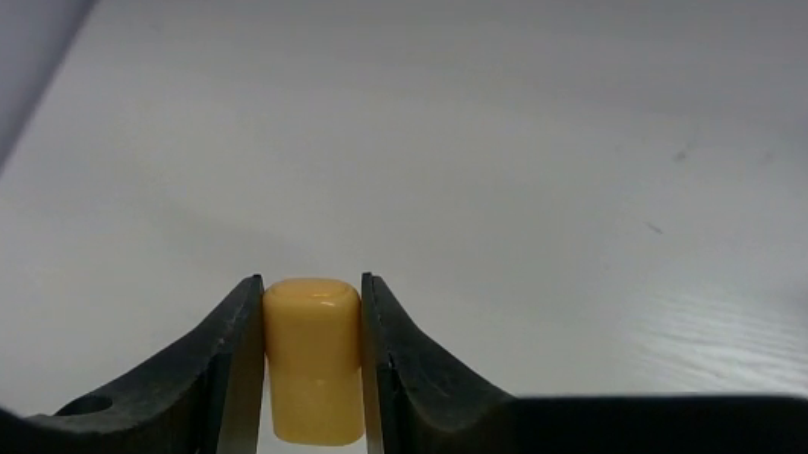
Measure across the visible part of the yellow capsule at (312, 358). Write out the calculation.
True span ≈ 3.9 cm
Edges: (310, 280), (316, 444)
Span in pixels = sqrt((316 - 310)^2 + (444 - 280)^2) = 164 px
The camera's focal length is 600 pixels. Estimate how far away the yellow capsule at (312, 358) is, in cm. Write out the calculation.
Distance from the camera = focal length * true span / span in pixels = 600 * 3.9 / 164 = 14.3 cm
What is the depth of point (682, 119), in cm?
37.8
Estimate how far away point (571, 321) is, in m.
0.357
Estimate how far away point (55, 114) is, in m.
0.646
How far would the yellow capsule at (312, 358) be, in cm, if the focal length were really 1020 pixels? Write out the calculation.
Distance from the camera = focal length * true span / span in pixels = 1020 * 3.9 / 164 = 24.3 cm
